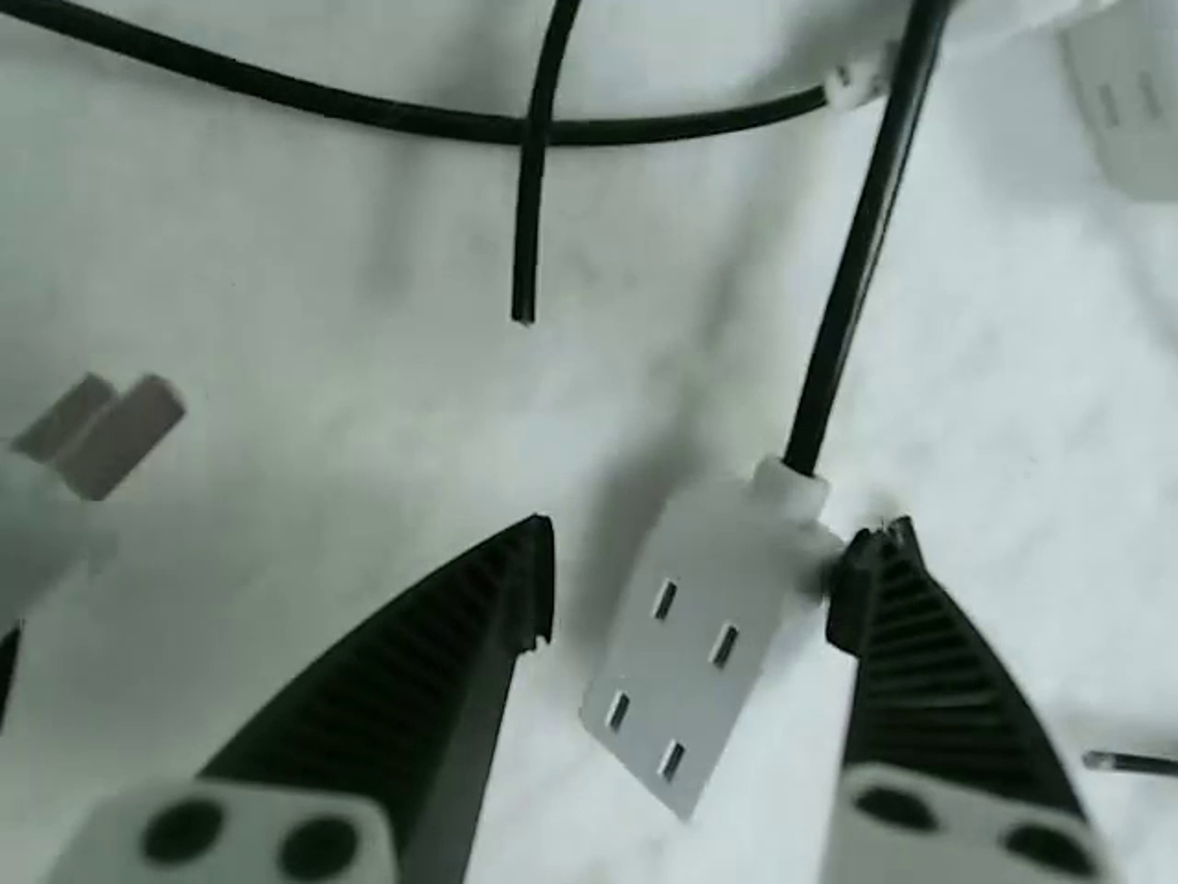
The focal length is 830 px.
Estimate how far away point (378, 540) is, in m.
0.17
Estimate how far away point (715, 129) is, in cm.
15.0
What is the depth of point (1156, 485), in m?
0.16
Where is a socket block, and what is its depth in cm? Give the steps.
Position in the image: (685, 656)
Endpoints: (620, 759), (789, 468)
Size in pixels = sqrt((789 - 620)^2 + (759 - 468)^2) = 337 px
Real size ≈ 6.3 cm
Distance from the camera = focal length * real size / size in pixels = 830 * 6.3 / 337 = 15.5 cm
